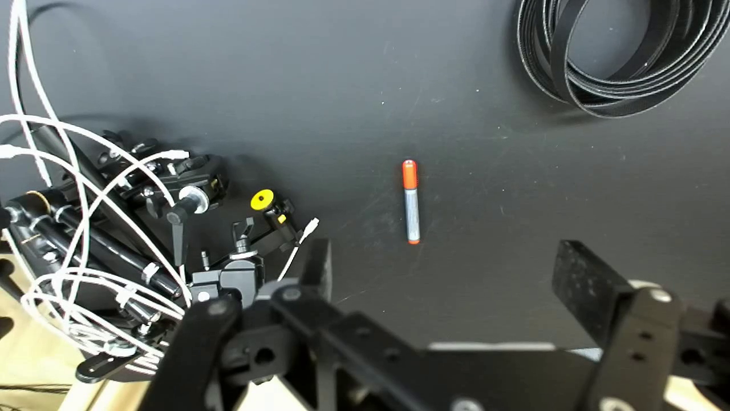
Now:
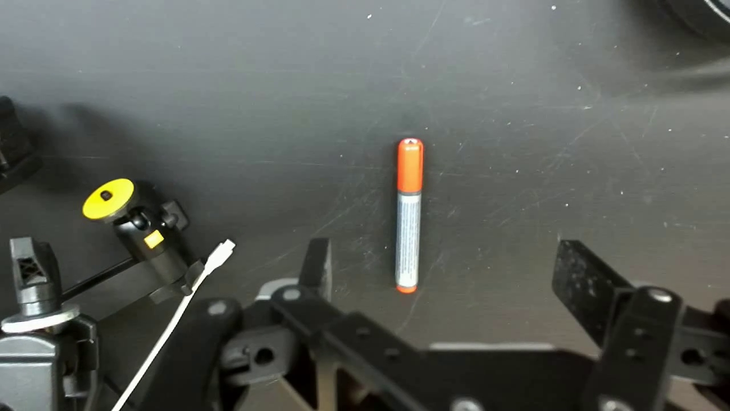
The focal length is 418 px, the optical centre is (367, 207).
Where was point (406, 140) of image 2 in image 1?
[406, 161]
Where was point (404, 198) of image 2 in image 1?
[407, 192]
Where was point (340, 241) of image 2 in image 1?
[375, 216]
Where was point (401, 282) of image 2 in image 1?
[410, 237]
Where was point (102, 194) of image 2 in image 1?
[259, 197]
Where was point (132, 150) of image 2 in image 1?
[268, 174]
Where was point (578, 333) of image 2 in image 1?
[525, 267]
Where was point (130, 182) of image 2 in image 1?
[271, 191]
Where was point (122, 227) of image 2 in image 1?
[267, 213]
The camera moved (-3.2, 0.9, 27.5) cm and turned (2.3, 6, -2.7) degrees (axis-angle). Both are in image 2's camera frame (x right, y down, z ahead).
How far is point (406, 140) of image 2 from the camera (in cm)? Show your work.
Same point in image 1: (406, 161)
Lens distortion: small
With the camera's turn undone = (406, 161) rotated by (-2.3, -6, 2.7) degrees = (364, 179)
Disparity in x = 364 - 406 = -42 px
Pixels from centre = 364 - 367 = -3 px
Depth = (focal length × move right - pixels from centre × move ahead) / disparity = (418 × (-3.2) - (-3) × 27.5) / (-42) = (-1337.6 - (-82.5)) / (-42) = -1255.1 / (-42) = 29.9 cm
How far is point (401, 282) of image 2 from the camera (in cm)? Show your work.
Same point in image 1: (410, 237)
Lens distortion: small
With the camera's turn undone = (410, 237) rotated by (-2.3, -6, 2.7) degrees = (364, 255)
Disparity in x = 364 - 401 = -37 px
Pixels from centre = 364 - 367 = -3 px
Depth = (focal length × move right - pixels from centre × move ahead) / disparity = (418 × (-3.2) - (-3) × 27.5) / (-37) = (-1337.6 - (-82.5)) / (-37) = -1255.1 / (-37) = 33.9 cm
